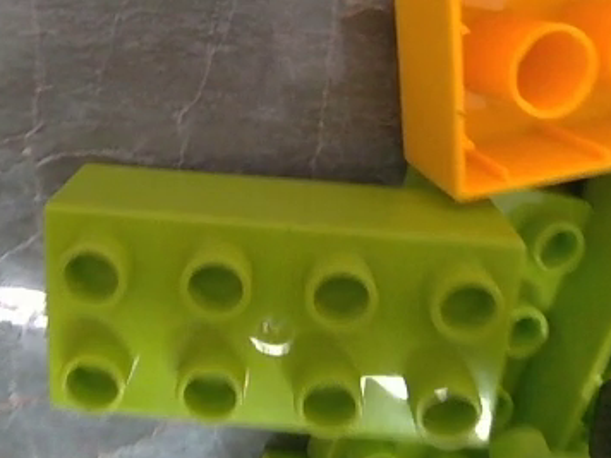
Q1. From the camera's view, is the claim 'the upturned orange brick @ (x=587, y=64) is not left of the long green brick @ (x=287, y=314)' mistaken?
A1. no

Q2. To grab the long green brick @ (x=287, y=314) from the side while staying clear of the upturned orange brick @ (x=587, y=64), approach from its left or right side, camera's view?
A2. left

